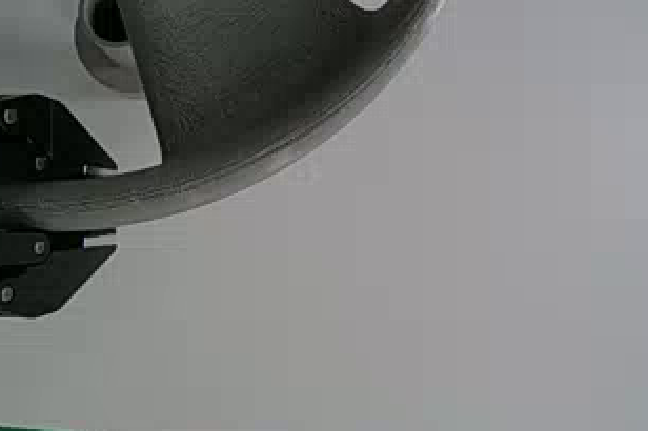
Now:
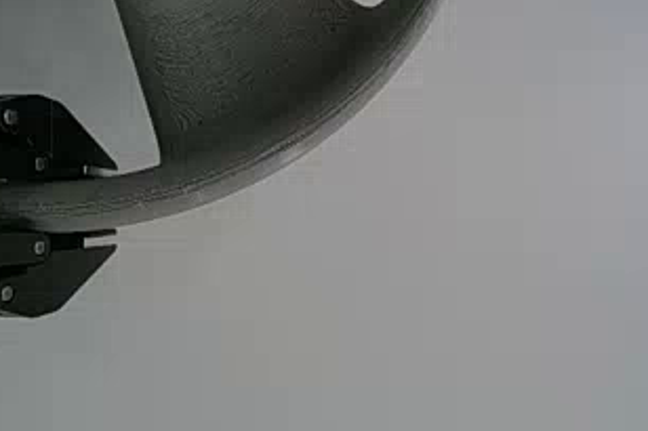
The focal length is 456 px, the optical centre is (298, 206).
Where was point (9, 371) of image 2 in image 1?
[83, 338]
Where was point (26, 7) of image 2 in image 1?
[97, 102]
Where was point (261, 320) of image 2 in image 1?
[246, 314]
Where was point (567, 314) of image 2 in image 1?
[469, 321]
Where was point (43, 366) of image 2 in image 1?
[104, 337]
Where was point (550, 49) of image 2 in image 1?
[472, 125]
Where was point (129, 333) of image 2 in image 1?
[159, 318]
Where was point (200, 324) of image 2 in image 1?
[205, 315]
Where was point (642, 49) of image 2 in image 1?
[549, 124]
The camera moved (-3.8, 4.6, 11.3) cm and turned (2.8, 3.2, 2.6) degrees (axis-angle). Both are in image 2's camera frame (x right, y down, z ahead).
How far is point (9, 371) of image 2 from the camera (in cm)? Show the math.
Match in image 1: (83, 338)
Lens distortion: small
With the camera's turn undone = (83, 338) rotated by (-2.8, -3.2, -2.6) degrees = (54, 377)
Disparity in x = 54 − 9 = 45 px
Pixels from centre = 54 − 298 = -244 px
Depth = (focal length × move right − pixels from centre × move ahead) / disparity = (456 × (-3.8) − (-244) × 11.3) / 45 = (-1732.8 − (-2757.2)) / 45 = 1024.4 / 45 = 22.8 cm
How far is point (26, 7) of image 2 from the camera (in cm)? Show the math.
Match in image 1: (97, 102)
Lens distortion: small
With the camera's turn undone = (97, 102) rotated by (-2.8, -3.2, -2.6) degrees = (64, 133)
Disparity in y = 133 − 7 = 126 px
Pixels from centre = 133 − 206 = -73 px
Depth = (focal length × move down − pixels from centre × move ahead) / disparity = (456 × 4.6 − (-73) × 11.3) / 126 = (2097.6 − (-824.9)) / 126 = 2922.5 / 126 = 23.2 cm
